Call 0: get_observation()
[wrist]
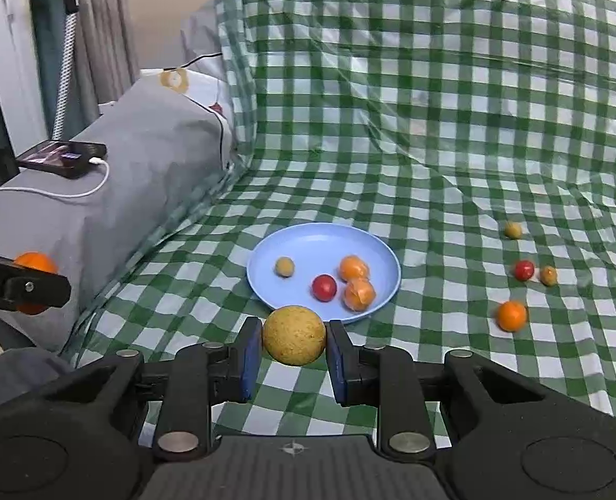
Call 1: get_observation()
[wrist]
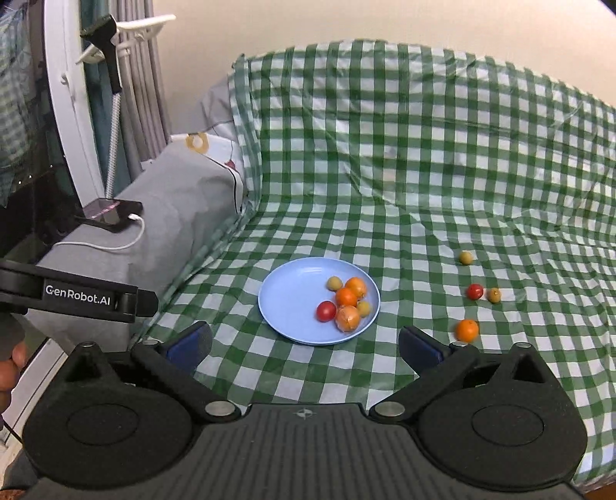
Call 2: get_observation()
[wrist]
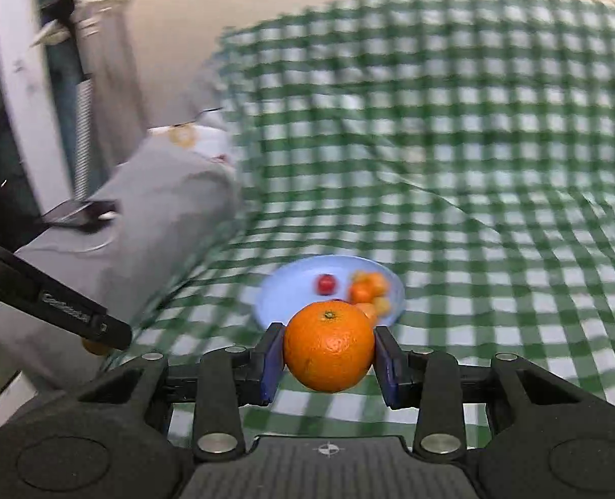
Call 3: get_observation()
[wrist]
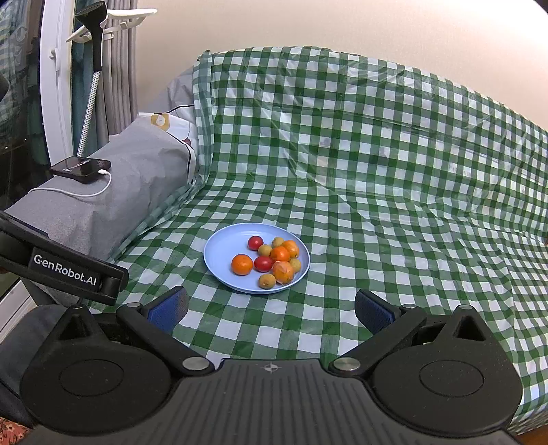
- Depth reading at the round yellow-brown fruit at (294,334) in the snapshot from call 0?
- Approx. 5.3 in.
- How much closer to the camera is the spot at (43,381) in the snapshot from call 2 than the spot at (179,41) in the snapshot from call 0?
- 14.8 in.
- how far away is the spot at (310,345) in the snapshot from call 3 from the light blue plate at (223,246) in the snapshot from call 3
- Approx. 10.1 in.
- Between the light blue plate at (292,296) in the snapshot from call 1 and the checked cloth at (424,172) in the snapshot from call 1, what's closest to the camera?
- The light blue plate.
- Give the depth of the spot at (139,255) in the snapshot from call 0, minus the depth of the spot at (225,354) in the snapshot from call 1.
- 5.1 in.
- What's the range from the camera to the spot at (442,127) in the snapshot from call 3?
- Approx. 24.1 in.
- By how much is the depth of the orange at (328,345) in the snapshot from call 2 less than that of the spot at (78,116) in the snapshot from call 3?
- 24.0 in.
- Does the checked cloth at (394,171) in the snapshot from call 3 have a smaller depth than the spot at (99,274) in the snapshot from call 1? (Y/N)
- N.
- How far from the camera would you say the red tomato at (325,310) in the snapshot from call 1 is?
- Approx. 17.3 in.
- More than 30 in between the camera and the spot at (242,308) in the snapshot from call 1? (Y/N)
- N.
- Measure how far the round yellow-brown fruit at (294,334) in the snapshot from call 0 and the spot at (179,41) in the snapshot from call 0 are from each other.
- Approx. 32.8 in.
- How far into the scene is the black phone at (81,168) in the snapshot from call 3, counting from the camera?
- Approx. 15.1 in.
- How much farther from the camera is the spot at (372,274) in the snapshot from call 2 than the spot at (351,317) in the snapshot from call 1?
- 4.1 in.
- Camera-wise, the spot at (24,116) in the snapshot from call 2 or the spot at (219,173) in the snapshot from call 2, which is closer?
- The spot at (219,173) in the snapshot from call 2.
